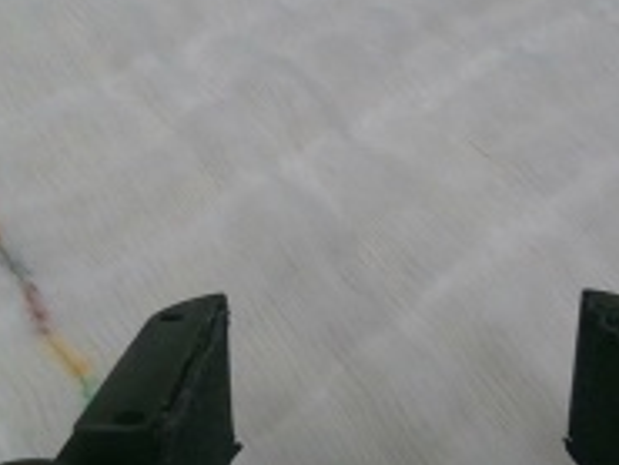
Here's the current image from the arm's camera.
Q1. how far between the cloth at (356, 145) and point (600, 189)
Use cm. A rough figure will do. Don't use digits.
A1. seven centimetres

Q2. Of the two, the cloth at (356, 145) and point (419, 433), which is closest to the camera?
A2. point (419, 433)

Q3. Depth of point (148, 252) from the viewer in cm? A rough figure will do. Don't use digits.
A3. sixteen centimetres

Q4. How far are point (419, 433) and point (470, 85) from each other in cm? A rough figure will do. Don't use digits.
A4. ten centimetres

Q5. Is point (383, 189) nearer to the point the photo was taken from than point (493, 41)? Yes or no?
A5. yes

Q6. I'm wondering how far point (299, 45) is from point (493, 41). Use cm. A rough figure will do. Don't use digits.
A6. six centimetres

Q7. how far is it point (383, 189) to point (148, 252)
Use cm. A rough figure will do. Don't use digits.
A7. six centimetres

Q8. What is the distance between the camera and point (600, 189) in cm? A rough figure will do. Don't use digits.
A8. nineteen centimetres

